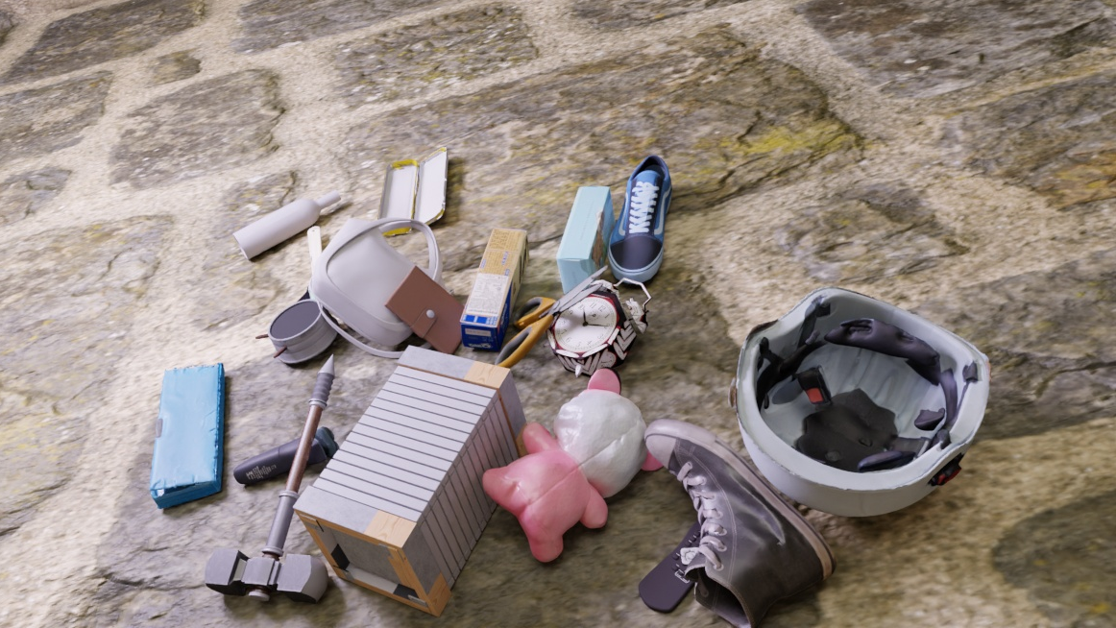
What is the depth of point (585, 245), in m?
1.298
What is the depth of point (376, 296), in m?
1.285
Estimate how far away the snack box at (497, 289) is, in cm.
129.8
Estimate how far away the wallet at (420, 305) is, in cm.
126.7
